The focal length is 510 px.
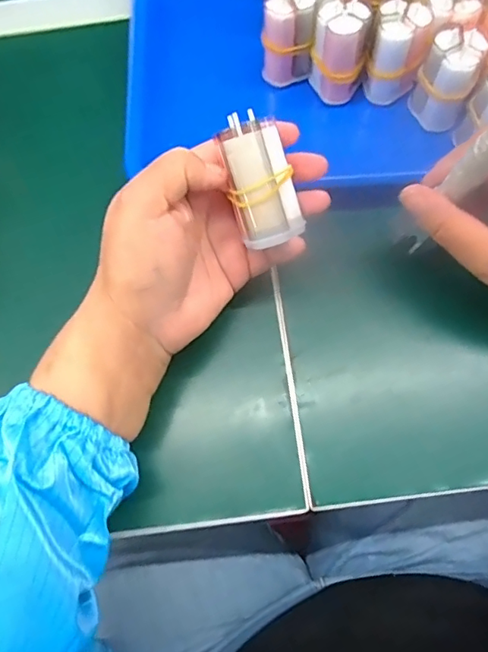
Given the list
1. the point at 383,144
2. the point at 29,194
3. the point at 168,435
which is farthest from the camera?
the point at 29,194

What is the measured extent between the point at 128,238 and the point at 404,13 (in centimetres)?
23.3

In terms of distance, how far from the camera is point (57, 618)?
24.3 centimetres

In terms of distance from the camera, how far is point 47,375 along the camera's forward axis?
26.7cm

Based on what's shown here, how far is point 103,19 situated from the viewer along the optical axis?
43.6 centimetres

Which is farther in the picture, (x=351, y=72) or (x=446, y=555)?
(x=446, y=555)

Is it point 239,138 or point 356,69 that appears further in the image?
point 356,69

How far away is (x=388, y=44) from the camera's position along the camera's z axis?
0.329m

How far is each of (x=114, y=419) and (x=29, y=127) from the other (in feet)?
0.978

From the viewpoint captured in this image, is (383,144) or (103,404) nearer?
(103,404)

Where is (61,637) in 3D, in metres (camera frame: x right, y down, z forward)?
(-0.086, 0.146, 0.245)

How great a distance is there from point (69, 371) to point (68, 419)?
0.078ft

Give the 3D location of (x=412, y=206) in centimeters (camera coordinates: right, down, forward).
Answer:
(9.2, -6.6, 27.8)

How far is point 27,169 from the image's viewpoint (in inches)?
17.51

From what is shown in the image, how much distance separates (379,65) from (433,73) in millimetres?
38

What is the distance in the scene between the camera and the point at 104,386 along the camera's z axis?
0.268 meters

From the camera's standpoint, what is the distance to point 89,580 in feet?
0.903

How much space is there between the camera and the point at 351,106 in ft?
1.290

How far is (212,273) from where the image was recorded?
30.2cm

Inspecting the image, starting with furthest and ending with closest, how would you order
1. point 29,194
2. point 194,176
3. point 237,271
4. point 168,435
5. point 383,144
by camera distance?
point 29,194, point 383,144, point 168,435, point 237,271, point 194,176

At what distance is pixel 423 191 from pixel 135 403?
0.194 metres

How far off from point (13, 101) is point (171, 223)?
26.7cm

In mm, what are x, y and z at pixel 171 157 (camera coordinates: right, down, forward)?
(-37, -85, 257)
